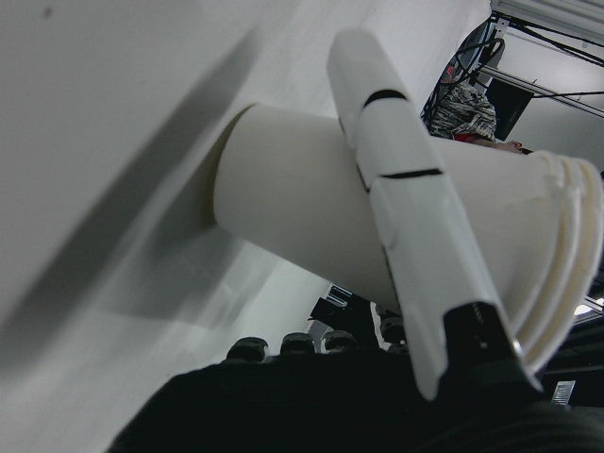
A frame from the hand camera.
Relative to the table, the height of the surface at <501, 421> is 10 cm.
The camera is 8 cm above the table.
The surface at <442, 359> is 9 cm above the table.
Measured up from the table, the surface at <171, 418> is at 5 cm.
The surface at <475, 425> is 10 cm above the table.
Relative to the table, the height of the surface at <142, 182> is 0 cm.
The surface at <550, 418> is 11 cm above the table.
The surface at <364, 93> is 5 cm above the table.
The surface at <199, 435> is 5 cm above the table.
